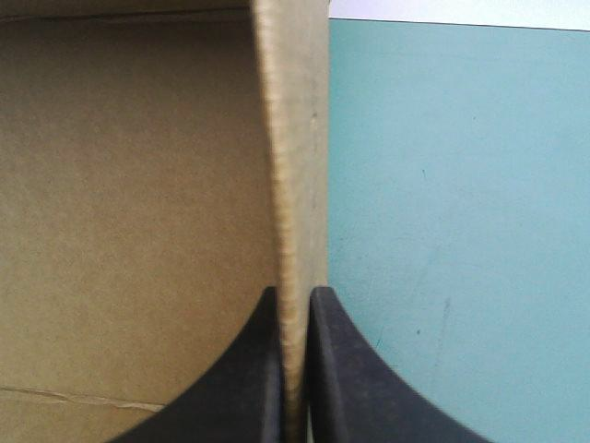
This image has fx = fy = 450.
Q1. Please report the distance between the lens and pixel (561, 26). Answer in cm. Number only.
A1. 52.7

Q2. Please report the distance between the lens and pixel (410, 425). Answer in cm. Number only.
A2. 6.3

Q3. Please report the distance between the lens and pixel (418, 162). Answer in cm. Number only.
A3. 49.8

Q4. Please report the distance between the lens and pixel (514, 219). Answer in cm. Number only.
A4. 45.4

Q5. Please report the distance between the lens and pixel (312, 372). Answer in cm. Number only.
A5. 9.8

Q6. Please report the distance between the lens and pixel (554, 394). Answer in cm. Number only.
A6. 38.6

